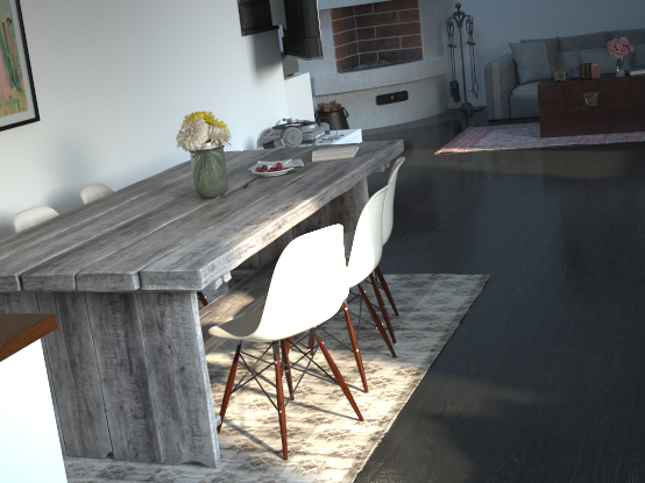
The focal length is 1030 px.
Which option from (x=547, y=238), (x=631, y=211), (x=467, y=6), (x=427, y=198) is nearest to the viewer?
(x=547, y=238)

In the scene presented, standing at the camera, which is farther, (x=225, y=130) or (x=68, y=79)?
(x=68, y=79)

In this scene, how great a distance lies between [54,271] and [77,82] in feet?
7.56

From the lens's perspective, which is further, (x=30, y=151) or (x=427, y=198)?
(x=427, y=198)

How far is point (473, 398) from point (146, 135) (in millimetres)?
2966

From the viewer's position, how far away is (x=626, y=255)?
18.5 feet

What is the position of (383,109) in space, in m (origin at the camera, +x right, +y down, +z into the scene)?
(0.68, -1.49, 11.78)

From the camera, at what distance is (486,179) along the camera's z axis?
809cm

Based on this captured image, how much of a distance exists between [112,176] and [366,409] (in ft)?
8.08

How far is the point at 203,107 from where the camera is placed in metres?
6.84

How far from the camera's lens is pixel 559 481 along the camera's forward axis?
3.28 m

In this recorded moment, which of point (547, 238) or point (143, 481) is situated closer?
point (143, 481)

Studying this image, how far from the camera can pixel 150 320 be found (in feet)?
11.6

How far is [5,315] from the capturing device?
2.43 m

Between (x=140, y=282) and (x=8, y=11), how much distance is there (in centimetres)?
220

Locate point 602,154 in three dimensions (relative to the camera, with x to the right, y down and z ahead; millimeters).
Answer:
(2261, -706, 8570)

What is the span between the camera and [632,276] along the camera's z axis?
527cm

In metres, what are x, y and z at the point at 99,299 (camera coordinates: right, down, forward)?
(-0.78, 0.20, 3.57)

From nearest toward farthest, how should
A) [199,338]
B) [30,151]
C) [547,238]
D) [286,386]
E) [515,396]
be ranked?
[199,338], [515,396], [286,386], [30,151], [547,238]

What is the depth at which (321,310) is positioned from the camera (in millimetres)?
3621

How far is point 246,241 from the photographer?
3.52m

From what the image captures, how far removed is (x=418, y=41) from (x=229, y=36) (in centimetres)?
510

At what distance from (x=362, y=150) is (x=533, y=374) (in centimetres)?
152
